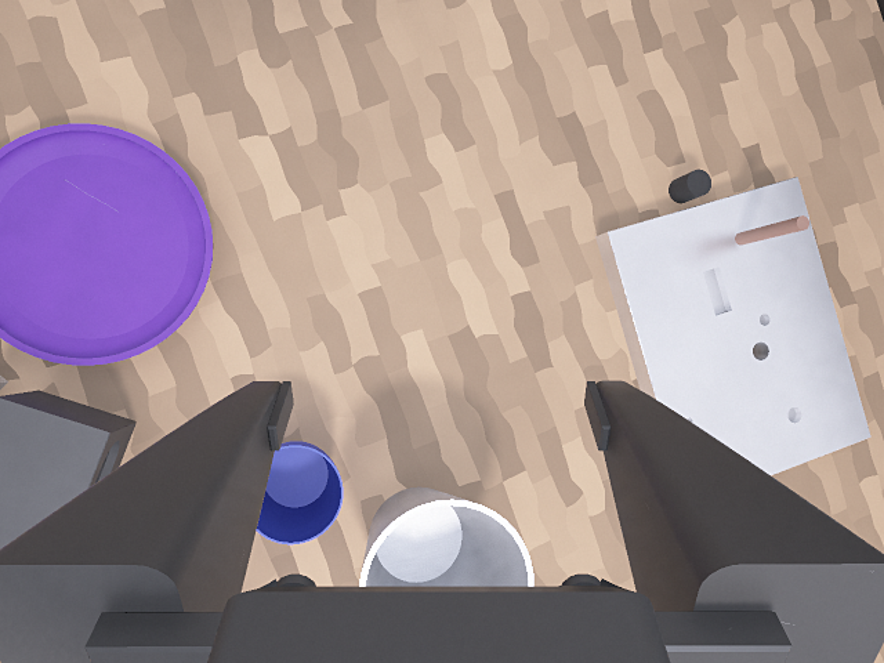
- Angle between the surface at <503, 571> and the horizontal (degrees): 82
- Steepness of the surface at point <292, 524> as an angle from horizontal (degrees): 84
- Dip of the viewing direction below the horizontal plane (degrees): 79
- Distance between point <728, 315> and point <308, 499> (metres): 0.29
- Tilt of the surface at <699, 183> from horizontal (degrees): 0
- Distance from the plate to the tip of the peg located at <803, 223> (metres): 0.06
